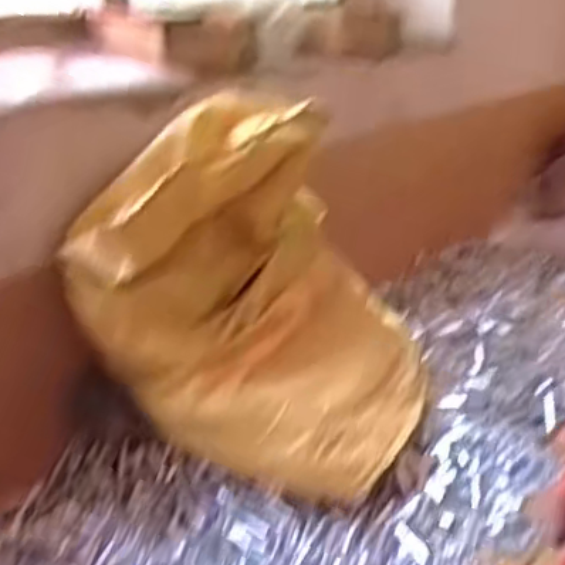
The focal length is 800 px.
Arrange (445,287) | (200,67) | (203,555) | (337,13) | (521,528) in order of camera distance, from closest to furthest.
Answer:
(203,555) → (521,528) → (200,67) → (337,13) → (445,287)

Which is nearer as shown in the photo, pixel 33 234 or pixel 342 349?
pixel 33 234

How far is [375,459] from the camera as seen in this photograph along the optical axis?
802 millimetres

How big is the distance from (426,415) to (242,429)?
0.25 m

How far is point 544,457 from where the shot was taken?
36.18 inches

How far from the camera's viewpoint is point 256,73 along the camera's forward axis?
4.047ft

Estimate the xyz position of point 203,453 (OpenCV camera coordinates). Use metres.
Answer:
(-0.079, 0.169, 0.811)

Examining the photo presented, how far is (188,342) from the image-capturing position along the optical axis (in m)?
0.80

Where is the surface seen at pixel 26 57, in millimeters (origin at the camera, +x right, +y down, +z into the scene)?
(-289, -253, 869)

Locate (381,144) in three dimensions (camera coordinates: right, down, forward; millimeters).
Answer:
(181, -254, 1451)

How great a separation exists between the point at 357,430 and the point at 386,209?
78.4cm

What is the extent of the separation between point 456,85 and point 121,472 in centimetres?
98.6

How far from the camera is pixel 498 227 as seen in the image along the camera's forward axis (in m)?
1.73

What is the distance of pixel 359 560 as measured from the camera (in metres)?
0.76

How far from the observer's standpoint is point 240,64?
1.06 metres

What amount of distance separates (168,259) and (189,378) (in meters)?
0.13

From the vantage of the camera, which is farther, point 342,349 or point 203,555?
point 342,349

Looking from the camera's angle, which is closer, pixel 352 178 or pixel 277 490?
pixel 277 490

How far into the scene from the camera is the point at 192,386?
79.3 centimetres

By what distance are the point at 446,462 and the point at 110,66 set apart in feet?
2.06

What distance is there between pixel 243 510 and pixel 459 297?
699 millimetres

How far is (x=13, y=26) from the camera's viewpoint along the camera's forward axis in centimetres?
102.1

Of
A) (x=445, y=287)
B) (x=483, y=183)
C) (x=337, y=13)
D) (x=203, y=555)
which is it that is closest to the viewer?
(x=203, y=555)
